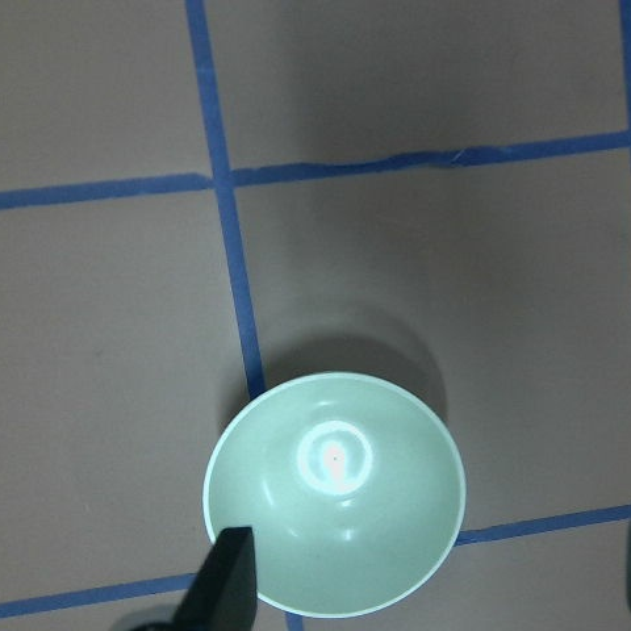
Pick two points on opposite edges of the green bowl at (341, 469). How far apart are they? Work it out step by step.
True span ≈ 13.4 cm
Opposite edges: (255, 398), (417, 586)
Span in the image = √((417 - 255)² + (586 - 398)²) = 248 px
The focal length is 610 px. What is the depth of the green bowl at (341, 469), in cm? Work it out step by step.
Distance from the camera = focal length × true span / span in the image = 610 × 13.4 / 248 = 33.0 cm
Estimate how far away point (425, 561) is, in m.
0.331
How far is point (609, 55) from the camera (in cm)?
34.9
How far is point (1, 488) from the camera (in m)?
0.347
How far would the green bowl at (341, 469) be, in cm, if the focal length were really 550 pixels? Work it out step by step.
Distance from the camera = focal length × true span / span in the image = 550 × 13.4 / 248 = 29.7 cm
